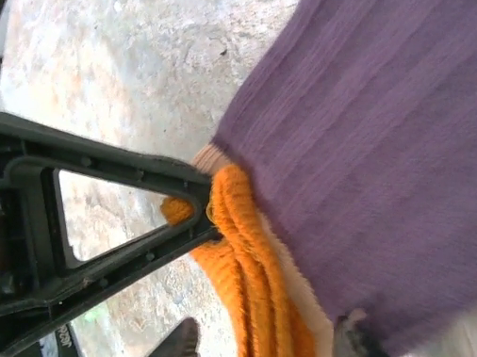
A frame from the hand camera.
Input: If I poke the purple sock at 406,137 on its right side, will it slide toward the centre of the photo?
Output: yes
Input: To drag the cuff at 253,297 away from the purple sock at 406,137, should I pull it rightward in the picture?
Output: no
